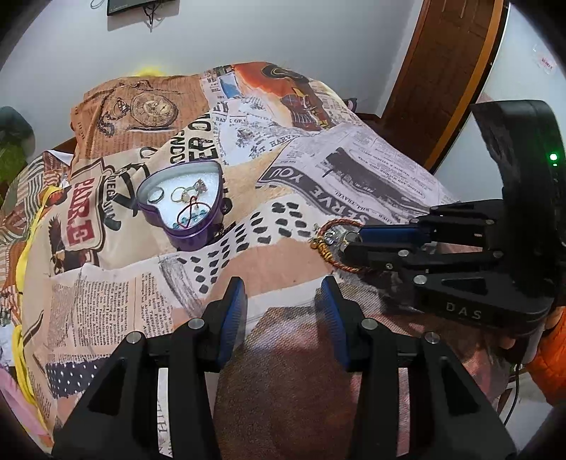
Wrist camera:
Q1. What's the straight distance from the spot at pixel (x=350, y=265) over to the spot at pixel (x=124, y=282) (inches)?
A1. 8.0 in

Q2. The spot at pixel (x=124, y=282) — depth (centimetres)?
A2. 16.2 cm

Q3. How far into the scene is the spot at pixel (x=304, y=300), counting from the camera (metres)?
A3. 0.138 m

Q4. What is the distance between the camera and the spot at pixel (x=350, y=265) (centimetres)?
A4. 15.6 cm

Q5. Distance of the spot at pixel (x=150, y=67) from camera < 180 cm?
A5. Yes

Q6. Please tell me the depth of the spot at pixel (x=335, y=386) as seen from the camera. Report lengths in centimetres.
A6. 9.6 cm

